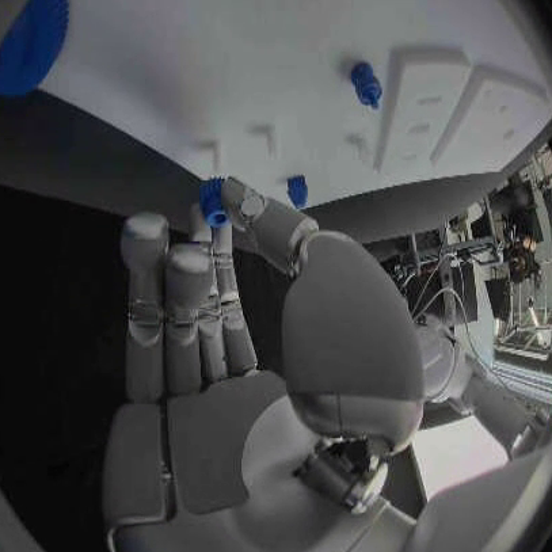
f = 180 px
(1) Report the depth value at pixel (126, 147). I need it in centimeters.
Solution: 9.3 cm
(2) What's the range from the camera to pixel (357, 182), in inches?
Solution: 7.6 in
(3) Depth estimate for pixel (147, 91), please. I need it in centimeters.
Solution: 6.1 cm
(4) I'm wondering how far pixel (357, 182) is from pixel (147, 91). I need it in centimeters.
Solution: 20.9 cm
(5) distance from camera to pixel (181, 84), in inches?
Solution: 2.6 in
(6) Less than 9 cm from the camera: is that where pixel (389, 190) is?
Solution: no
